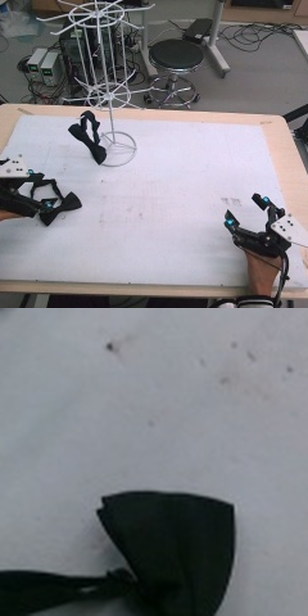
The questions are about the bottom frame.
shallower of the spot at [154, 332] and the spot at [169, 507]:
The spot at [169, 507]
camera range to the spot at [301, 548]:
193 mm
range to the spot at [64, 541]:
189 mm
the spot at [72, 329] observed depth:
246 mm
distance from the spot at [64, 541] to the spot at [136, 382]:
76 mm
